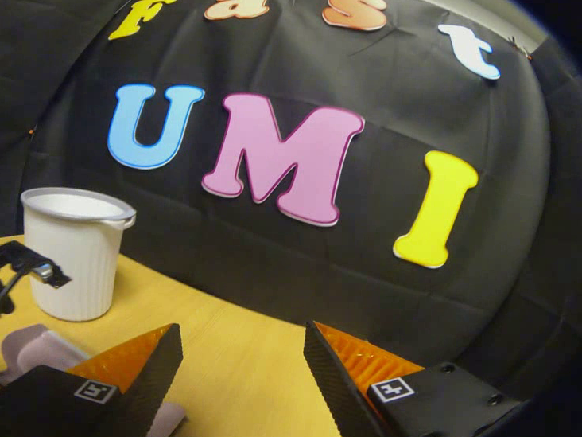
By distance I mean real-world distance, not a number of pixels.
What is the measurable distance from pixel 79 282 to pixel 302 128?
55.6cm

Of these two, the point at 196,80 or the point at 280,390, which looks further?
the point at 196,80

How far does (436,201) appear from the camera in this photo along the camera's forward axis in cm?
52.8

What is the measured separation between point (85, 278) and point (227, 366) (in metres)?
0.30

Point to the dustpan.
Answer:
(37,345)

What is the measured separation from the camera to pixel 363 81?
1.692ft

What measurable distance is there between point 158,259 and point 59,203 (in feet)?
1.10

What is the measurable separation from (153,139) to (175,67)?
0.26 meters

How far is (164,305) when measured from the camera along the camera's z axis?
0.49 m

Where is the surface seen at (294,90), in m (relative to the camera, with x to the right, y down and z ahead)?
(0.022, -0.340, 0.530)

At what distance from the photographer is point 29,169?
558 mm

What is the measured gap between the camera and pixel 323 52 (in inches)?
20.34

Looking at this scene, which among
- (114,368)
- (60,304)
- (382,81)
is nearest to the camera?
(114,368)

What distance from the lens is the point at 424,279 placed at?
553 mm

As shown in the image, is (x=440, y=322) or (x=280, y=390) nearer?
(x=280, y=390)

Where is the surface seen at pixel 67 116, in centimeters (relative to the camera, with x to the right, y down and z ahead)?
(-77.2, -43.0, 57.0)

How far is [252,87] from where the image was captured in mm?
541

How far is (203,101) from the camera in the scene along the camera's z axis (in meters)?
0.56

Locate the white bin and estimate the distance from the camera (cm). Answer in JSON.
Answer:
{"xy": [75, 253], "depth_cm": 27.5}
